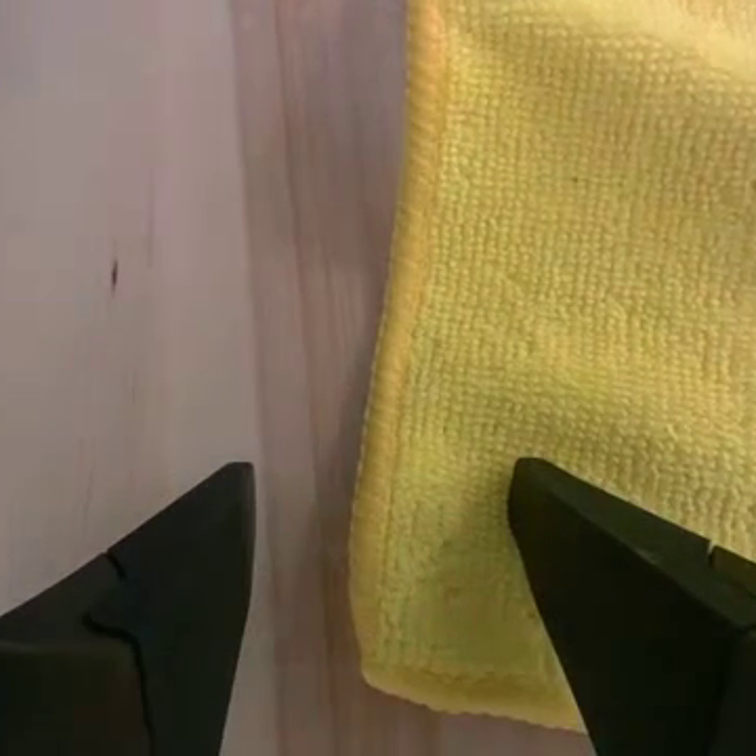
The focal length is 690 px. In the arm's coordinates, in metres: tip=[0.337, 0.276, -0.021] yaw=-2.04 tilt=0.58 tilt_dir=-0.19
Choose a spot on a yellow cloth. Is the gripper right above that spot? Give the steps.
Yellow cloth: pixel (700, 316)
Spot straight below the gripper: (406, 494)
Offset right in the image: about 0.045 m
Offset up in the image: about 0.026 m
Image right, in the arm's axes = (cos(yaw), sin(yaw)) = (cos(-2.04), sin(-2.04)) = (-0.452, -0.892)
Image up, in the arm's axes = (-sin(yaw), cos(yaw)) = (0.892, -0.452)
Move = offset right * image right + offset up * image up = 0.045 * (-0.452, -0.892) + 0.026 * (0.892, -0.452) = (0.003, -0.052) m
New position = tip + move = (0.337, 0.276) + (0.003, -0.052) = (0.340, 0.224) m
Length of the move = sqrt(0.003^2 + (-0.052)^2) = 0.052 m
Lined up (within 0.02 m)? 0.052 >= 0.02, so no
